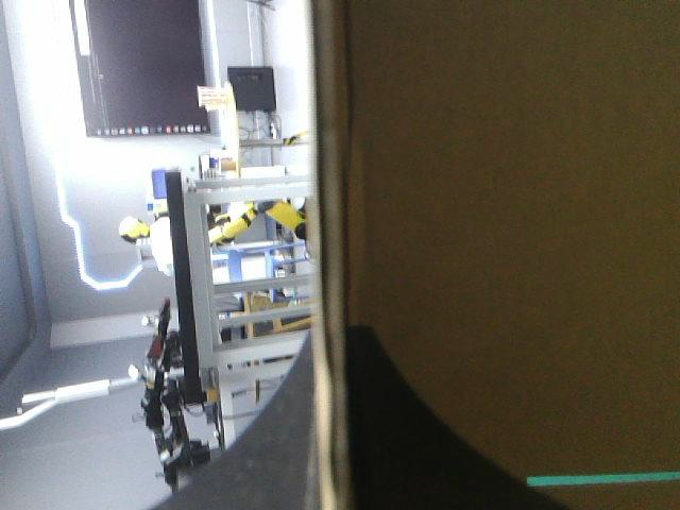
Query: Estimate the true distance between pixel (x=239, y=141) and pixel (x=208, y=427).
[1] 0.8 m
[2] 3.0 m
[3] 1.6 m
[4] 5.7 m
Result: [3] 1.6 m
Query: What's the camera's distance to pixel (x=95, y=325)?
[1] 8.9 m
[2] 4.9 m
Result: [2] 4.9 m
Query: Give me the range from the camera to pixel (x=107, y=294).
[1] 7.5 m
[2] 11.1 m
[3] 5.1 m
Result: [3] 5.1 m
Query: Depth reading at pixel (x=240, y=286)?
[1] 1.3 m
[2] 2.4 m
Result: [2] 2.4 m
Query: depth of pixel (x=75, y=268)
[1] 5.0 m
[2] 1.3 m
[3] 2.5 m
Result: [1] 5.0 m
